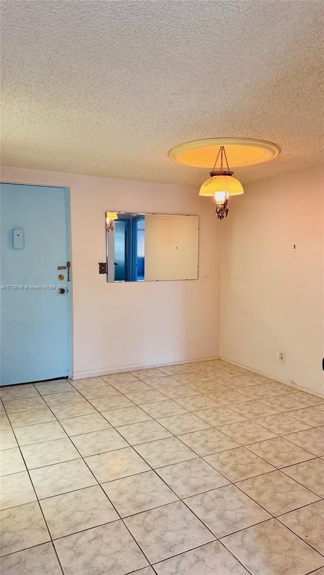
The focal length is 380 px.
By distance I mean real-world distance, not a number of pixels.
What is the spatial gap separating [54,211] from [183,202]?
1.61 metres

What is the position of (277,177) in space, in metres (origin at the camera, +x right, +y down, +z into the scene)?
(1.26, -1.21, 4.15)

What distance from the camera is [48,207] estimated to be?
13.4 ft

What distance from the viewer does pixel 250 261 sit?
4625 millimetres

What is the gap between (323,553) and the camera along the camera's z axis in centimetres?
180

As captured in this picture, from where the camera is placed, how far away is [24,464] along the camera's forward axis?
100 inches

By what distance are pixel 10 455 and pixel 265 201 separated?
3.54m

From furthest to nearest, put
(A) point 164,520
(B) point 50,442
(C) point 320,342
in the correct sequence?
(C) point 320,342 → (B) point 50,442 → (A) point 164,520

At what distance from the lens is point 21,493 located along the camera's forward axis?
2230mm

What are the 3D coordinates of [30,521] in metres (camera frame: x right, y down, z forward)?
(-0.69, 1.23, 1.99)

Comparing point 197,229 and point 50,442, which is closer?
point 50,442

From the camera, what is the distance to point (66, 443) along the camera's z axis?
9.32 ft

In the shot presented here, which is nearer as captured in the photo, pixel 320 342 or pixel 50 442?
pixel 50 442

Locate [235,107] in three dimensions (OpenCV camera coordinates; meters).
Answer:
(0.44, -1.07, 2.27)

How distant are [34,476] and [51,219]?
261 centimetres

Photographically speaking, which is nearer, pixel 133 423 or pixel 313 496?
pixel 313 496

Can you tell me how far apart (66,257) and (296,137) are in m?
2.61

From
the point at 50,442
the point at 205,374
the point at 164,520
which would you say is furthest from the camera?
the point at 205,374

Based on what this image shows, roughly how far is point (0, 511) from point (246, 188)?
401 cm

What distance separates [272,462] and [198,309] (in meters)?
2.63

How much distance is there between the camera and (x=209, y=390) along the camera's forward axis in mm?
4023

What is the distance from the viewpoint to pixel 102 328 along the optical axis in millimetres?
4414

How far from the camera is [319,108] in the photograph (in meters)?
2.29
